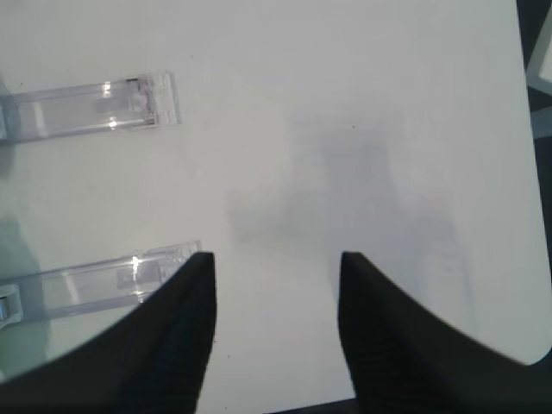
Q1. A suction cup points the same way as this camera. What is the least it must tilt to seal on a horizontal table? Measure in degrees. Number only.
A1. 6

